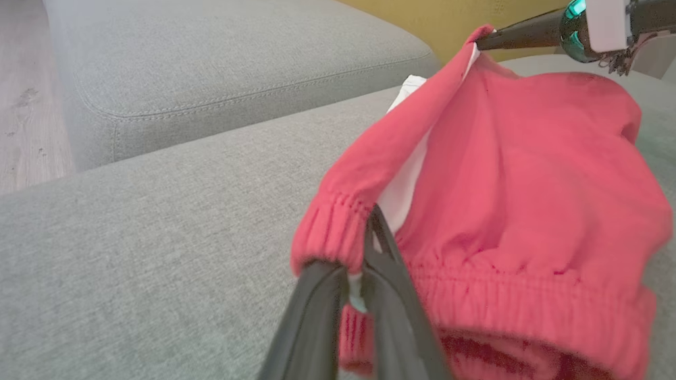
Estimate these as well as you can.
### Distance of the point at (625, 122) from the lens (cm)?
18 cm

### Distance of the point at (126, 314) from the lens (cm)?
13 cm

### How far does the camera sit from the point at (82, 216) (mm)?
178 mm

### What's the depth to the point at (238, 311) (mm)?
134 mm

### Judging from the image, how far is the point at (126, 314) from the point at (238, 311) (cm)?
4 cm

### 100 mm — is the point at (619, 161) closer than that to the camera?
No

